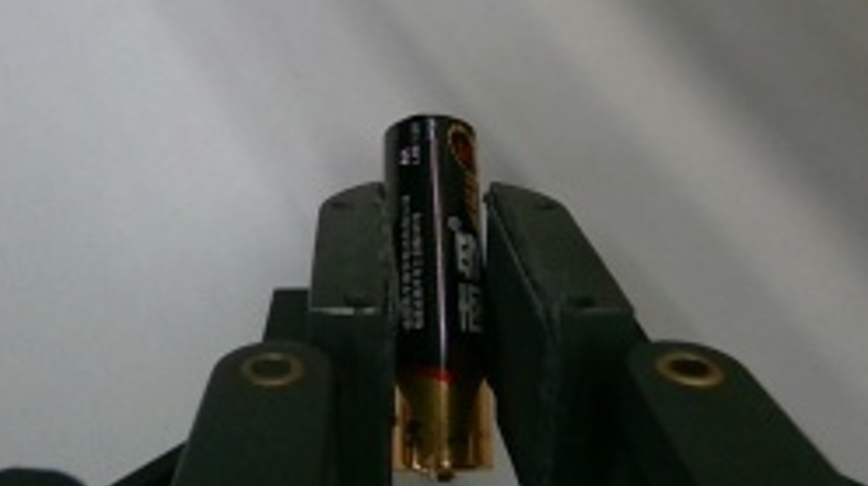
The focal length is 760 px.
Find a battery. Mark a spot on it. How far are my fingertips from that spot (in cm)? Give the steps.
Where the fingertips would meet: pixel (432, 260), depth ≈ 11.2 cm
Battery: pixel (432, 208), depth ≈ 9.7 cm
Forward = object depth − fingertip depth = 9.7 − 11.2 = -1.5 cm
Right of the fingertips ≈ -0.1 cm
Down from the fingertips ≈ -0.8 cm
Straight-line distance = √(forward² + right² + down²) = √((-1.5)² + (-0.1)² + (-0.8)²) = 1.7 cm
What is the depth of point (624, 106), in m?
0.140
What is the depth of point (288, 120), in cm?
13.4
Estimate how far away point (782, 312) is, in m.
0.127
